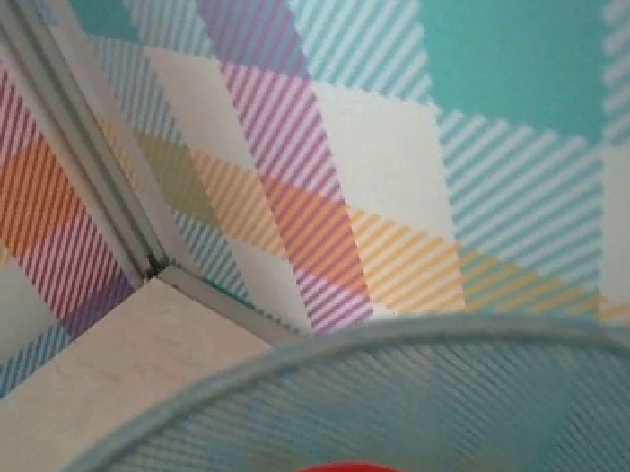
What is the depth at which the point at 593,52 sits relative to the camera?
271mm

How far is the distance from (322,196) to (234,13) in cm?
12.6

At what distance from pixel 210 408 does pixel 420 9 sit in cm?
20.8

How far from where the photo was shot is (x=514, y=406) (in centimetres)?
19.3

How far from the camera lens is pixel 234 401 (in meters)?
0.195

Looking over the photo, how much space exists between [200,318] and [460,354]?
49.9 cm

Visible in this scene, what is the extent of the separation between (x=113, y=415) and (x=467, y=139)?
1.320 feet

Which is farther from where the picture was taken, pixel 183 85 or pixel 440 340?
pixel 183 85

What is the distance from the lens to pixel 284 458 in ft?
0.662

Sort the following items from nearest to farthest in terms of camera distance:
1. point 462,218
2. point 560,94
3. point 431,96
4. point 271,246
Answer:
point 560,94 → point 431,96 → point 462,218 → point 271,246

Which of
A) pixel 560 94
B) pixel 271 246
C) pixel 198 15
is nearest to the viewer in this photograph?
pixel 560 94

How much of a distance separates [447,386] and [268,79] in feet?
0.931

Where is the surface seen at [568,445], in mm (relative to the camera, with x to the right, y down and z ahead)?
(73, 60, 196)

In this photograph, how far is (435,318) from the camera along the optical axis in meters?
0.199

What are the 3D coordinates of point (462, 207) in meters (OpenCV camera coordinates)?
(0.079, -0.015, 0.378)

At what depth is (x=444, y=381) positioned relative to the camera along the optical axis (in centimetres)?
19.3

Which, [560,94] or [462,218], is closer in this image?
[560,94]

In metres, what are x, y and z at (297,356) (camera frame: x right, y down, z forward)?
(-0.005, 0.035, 0.203)

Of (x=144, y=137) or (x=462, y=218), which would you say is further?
(x=144, y=137)

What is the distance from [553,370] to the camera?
0.601ft

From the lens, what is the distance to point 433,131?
0.360 metres

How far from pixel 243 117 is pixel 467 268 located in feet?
0.603

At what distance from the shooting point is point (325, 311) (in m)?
0.573
